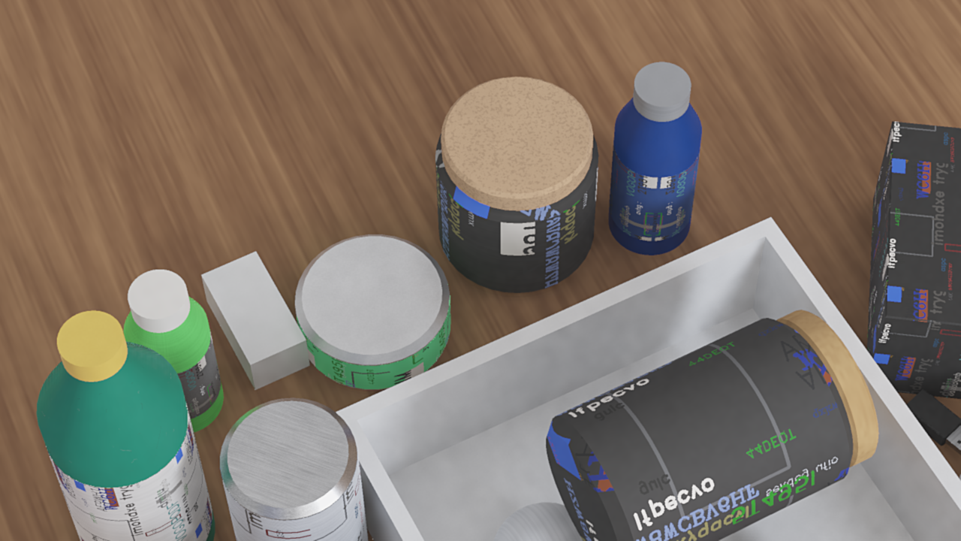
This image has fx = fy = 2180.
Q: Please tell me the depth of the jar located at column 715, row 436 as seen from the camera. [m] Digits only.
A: 1.028
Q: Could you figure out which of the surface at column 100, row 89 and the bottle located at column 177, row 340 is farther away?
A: surface at column 100, row 89
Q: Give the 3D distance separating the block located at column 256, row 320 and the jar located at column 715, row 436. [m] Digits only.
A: 0.291
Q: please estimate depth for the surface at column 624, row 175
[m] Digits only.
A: 1.196
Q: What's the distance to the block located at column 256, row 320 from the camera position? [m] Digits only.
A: 1.194
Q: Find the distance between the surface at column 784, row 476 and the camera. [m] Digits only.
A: 1.040
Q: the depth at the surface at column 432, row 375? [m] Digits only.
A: 1.119
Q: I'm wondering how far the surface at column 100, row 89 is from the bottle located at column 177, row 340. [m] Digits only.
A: 0.257
